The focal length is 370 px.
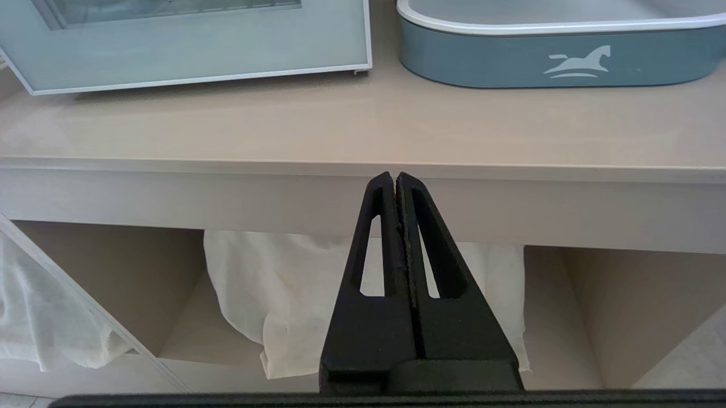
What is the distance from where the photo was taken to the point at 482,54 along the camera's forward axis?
1.127 feet

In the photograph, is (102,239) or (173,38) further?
(102,239)

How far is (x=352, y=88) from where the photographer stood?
0.384 meters

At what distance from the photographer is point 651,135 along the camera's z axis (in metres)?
0.295

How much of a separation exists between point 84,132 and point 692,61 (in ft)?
1.891

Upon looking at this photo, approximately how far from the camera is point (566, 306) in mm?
710

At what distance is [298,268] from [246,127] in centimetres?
29.0

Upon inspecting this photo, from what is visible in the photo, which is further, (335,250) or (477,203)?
(335,250)

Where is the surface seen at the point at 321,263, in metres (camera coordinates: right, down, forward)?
(-0.066, 0.088, 0.564)

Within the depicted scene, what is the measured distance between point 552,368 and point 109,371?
87.9cm

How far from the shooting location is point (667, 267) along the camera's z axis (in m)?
0.475

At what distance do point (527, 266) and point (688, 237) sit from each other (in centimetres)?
47.2

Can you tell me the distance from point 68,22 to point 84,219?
200 millimetres

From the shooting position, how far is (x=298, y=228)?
371mm

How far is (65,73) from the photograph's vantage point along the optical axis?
0.383 m

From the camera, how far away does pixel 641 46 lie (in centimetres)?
32.3

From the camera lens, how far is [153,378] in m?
0.783

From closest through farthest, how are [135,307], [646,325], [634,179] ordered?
1. [634,179]
2. [646,325]
3. [135,307]

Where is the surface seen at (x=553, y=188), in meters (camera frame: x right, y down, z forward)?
(0.150, -0.013, 0.293)

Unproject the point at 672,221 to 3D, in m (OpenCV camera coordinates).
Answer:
(0.257, 0.013, 0.305)

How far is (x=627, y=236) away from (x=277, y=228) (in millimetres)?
326

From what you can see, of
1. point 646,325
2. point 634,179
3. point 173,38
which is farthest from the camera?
point 646,325
